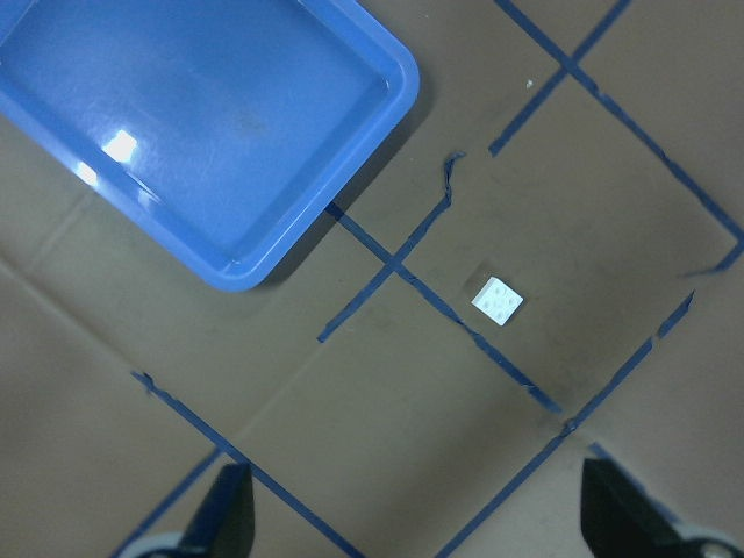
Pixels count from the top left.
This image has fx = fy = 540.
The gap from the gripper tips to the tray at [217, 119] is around 413 mm.
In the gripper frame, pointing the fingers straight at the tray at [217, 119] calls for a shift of 154 mm to the left and 172 mm up.
